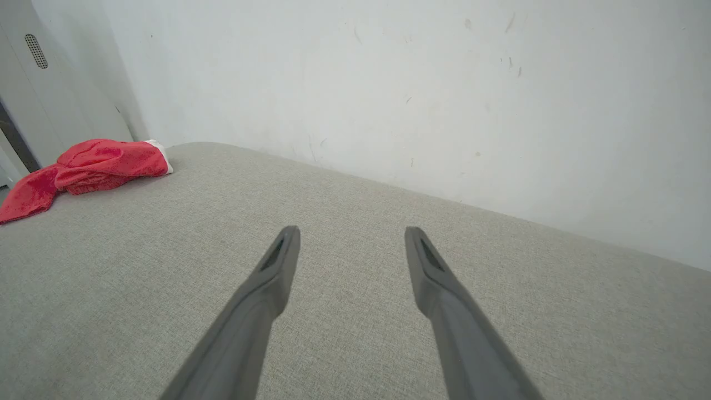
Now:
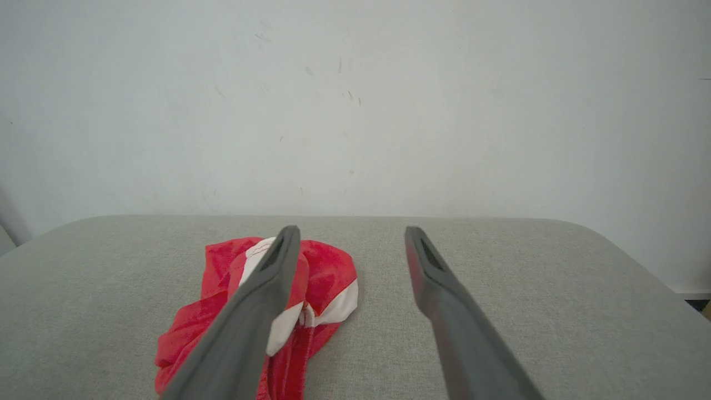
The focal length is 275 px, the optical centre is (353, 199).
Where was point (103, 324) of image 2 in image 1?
[226, 262]
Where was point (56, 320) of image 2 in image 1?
[182, 244]
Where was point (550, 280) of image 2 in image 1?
out of view
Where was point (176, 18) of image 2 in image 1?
out of view
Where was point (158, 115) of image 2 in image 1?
[286, 51]
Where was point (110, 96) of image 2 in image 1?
[244, 23]
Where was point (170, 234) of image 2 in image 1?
[284, 179]
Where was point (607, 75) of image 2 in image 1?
out of view
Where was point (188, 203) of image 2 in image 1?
[293, 147]
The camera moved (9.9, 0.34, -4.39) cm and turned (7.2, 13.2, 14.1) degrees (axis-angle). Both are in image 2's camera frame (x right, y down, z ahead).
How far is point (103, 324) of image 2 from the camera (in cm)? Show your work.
Match in image 1: (226, 262)
Lens distortion: too large to triangulate
Depth ~ 28.5 cm
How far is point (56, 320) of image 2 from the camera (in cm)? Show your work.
Match in image 1: (182, 244)
Lens distortion: too large to triangulate
Depth ~ 29.2 cm
